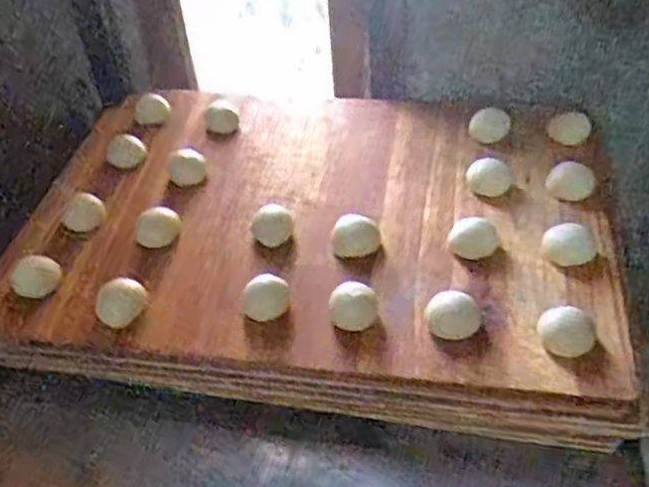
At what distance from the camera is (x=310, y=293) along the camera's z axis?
0.633 m

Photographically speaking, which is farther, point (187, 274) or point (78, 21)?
point (78, 21)

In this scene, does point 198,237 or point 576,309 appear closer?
point 576,309

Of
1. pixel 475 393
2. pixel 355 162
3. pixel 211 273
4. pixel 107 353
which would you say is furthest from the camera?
pixel 355 162

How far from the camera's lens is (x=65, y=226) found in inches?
28.71

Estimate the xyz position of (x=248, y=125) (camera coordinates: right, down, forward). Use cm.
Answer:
(-9.8, -15.2, 87.7)

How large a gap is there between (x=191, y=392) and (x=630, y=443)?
0.359 m

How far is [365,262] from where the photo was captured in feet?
2.154

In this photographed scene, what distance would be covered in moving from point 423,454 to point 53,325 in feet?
1.177

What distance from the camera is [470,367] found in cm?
55.8

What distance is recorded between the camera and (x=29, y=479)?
551 mm

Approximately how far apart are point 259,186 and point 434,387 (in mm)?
329

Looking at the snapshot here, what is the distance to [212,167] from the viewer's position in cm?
80.3

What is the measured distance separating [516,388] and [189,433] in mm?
274

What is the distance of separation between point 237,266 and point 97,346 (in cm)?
15.5

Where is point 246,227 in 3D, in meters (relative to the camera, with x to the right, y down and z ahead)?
(-0.084, -0.017, 0.734)

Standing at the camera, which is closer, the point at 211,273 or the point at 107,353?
the point at 107,353

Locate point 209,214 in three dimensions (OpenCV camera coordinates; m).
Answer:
(-0.127, -0.032, 0.758)

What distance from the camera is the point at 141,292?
2.108ft

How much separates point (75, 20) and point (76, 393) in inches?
18.94

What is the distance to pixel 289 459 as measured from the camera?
0.569m

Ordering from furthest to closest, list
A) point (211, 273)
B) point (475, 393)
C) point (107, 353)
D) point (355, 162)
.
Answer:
point (355, 162) > point (211, 273) > point (107, 353) > point (475, 393)

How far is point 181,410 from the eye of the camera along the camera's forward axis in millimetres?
594
